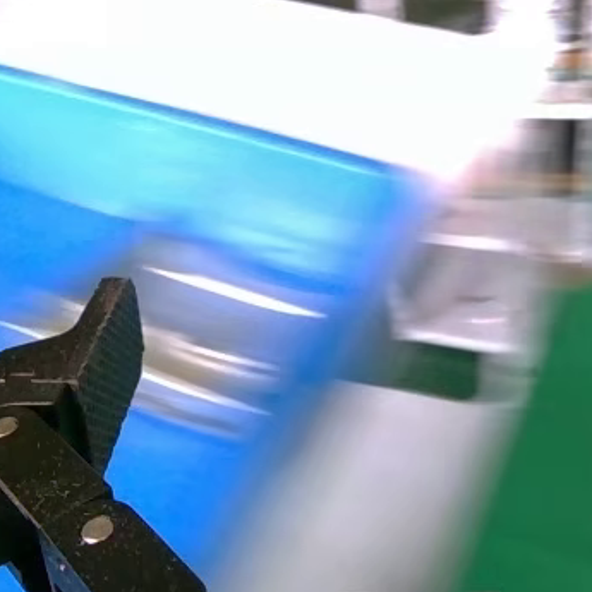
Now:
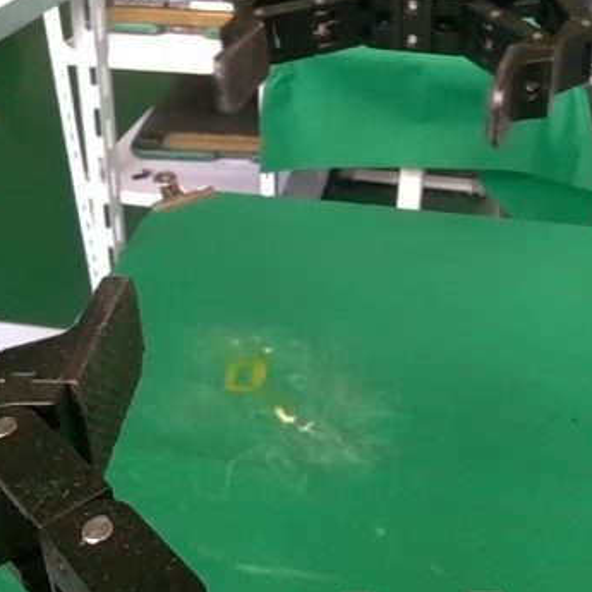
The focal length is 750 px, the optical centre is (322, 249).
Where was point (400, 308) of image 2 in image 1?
out of view
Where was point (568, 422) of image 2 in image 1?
out of view
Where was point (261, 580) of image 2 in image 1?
out of view
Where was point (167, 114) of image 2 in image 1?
hidden
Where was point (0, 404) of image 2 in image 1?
on the gripper
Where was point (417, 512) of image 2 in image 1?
out of view
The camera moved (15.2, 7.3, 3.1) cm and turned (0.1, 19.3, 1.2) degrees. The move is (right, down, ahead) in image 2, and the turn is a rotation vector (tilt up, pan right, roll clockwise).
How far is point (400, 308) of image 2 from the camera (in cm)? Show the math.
Same point in image 1: out of view, so can't triangulate
Depth by eye ≈ 67.9 cm
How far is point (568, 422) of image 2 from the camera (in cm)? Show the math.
Same point in image 1: out of view, so can't triangulate
Depth by eye ≈ 57.8 cm
